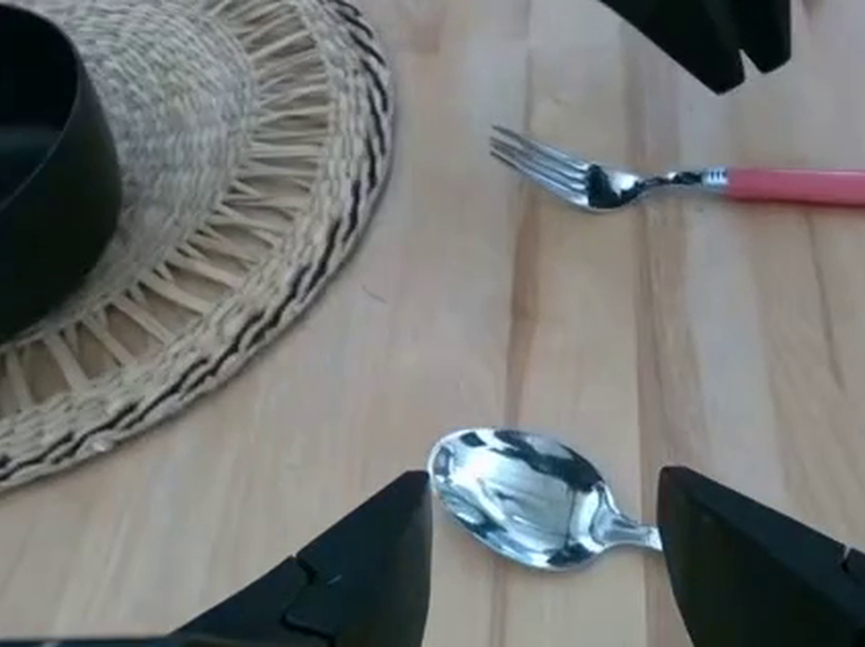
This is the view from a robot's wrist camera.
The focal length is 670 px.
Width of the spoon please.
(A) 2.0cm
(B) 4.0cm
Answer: B
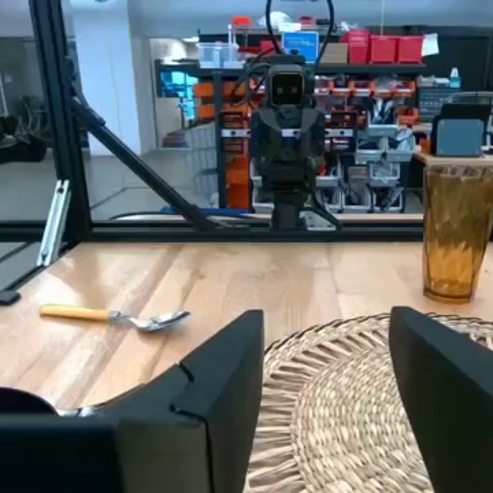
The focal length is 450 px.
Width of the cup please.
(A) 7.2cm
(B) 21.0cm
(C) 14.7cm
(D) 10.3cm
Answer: A
